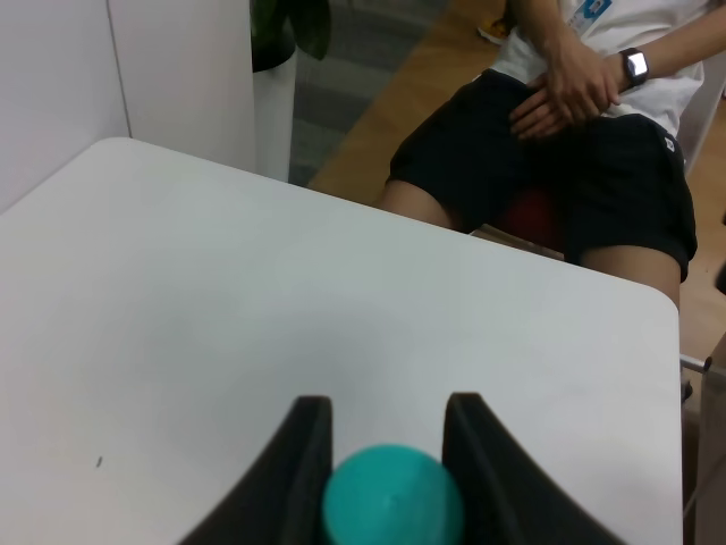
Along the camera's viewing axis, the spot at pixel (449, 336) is 43cm out.
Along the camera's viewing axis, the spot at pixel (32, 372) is 36cm out.
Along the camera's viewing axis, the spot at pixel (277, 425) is 36cm out.
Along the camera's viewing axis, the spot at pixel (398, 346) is 41cm out.
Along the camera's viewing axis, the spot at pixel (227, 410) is 36cm out.
